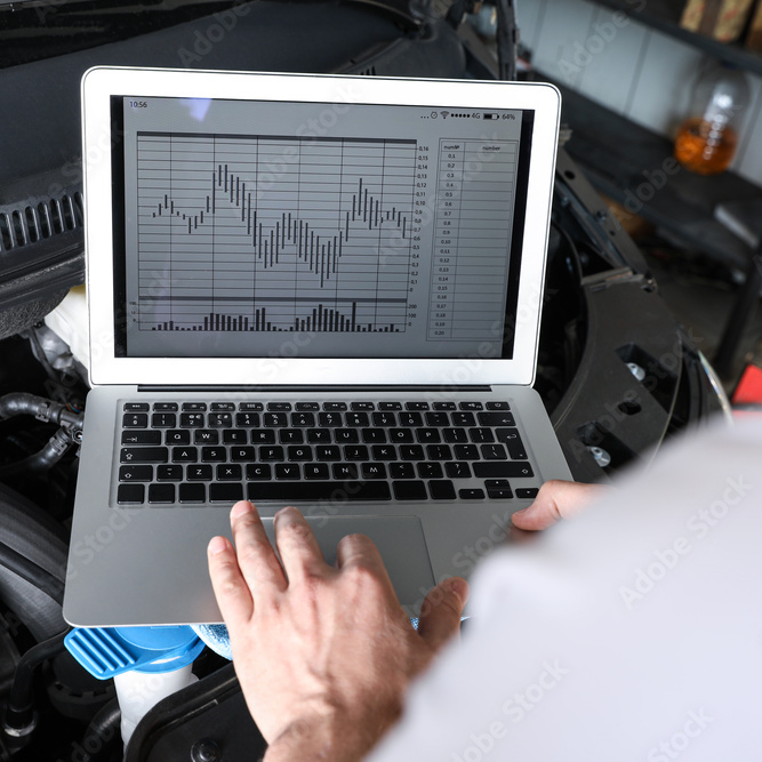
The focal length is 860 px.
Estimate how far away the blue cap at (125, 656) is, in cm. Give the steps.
Opposite edges: (66, 650), (204, 646)
True size ≈ 10.5 cm
Size in pixels = √((204 − 66)² + (650 − 646)²) = 138 px
Distance from the camera = focal length × true size ÷ size in pixels = 860 × 10.5 ÷ 138 = 65.4 cm
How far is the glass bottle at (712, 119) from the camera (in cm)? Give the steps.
Opposite edges: (732, 67), (697, 173)
True size ≈ 32.4 cm
Size in pixels = √((732 − 697)² + (173 − 67)²) = 112 px
Distance from the camera = focal length × true size ÷ size in pixels = 860 × 32.4 ÷ 112 = 248.8 cm
